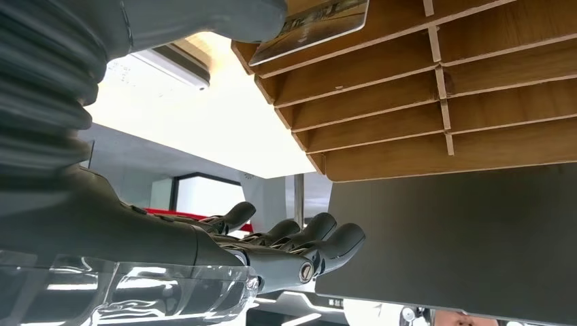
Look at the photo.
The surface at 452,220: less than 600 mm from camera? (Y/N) Y
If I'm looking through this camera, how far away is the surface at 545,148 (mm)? The depth is 179 mm.
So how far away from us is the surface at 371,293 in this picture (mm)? I'd estimate 259 mm.
